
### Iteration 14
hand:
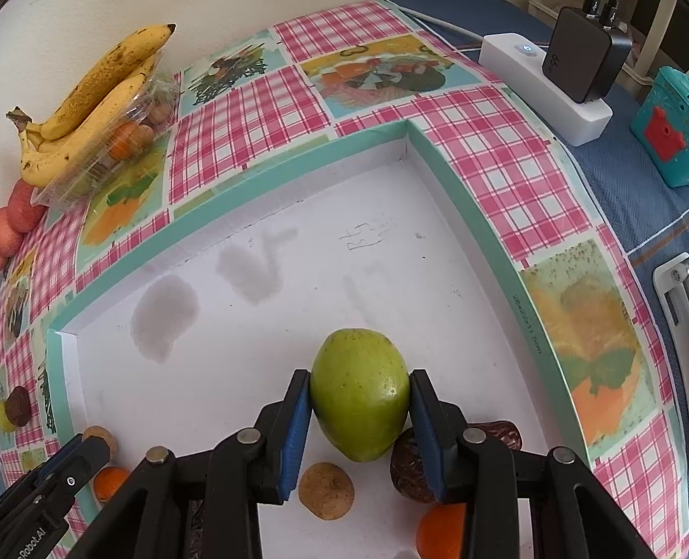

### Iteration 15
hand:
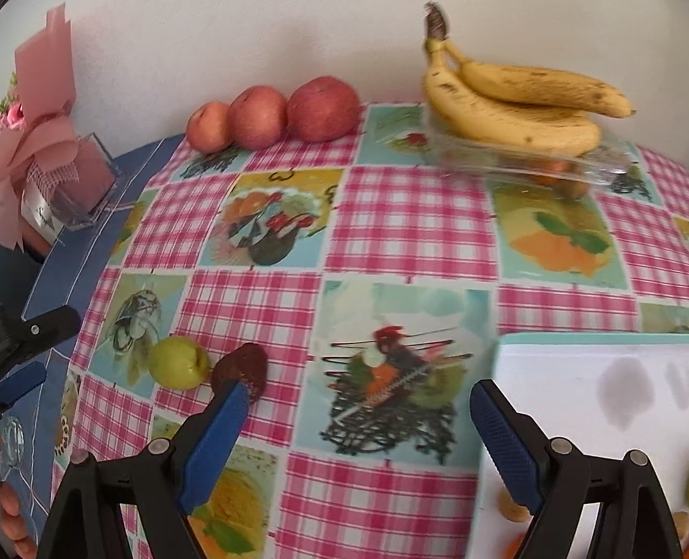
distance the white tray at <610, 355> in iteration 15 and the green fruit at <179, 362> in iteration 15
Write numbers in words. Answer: two hundred ninety-seven millimetres
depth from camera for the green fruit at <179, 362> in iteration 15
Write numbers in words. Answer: one hundred eighty-one millimetres
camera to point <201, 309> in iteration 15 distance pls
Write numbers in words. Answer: two hundred thirty-seven millimetres
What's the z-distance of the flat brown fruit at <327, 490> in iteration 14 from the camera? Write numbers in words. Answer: one hundred five millimetres
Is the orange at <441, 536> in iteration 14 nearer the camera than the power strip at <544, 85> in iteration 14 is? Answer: yes
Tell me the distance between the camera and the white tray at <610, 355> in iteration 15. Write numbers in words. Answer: one hundred forty-nine millimetres
